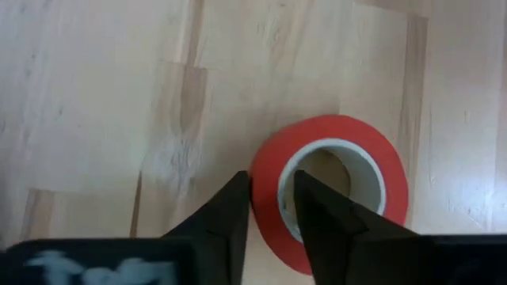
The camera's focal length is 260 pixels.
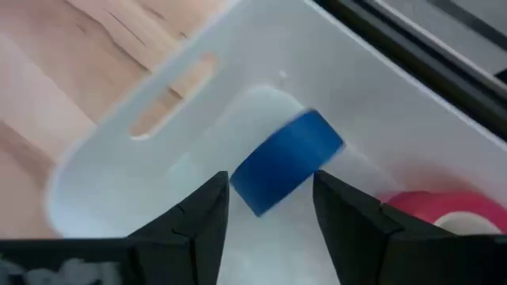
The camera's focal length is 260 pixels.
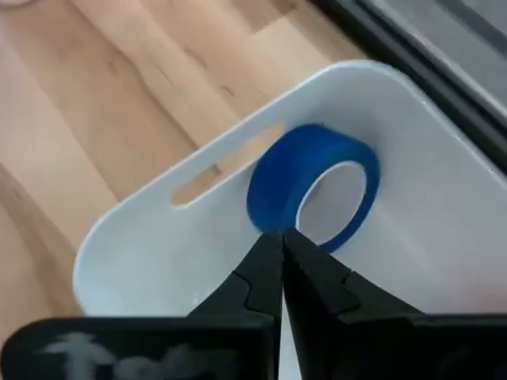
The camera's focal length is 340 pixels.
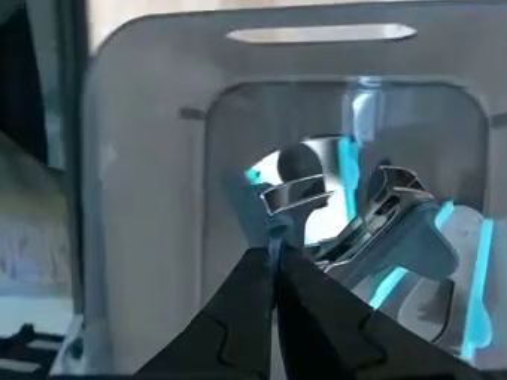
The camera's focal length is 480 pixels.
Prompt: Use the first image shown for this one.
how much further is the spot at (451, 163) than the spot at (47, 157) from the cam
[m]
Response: 0.022 meters

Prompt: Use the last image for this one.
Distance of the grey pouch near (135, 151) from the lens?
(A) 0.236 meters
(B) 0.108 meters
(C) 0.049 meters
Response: A

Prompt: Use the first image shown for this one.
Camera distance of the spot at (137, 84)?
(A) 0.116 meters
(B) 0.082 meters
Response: A

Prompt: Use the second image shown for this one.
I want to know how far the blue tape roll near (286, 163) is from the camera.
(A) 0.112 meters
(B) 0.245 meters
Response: A

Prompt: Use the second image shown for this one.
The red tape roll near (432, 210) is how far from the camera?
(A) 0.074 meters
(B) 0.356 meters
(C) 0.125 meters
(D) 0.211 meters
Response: C

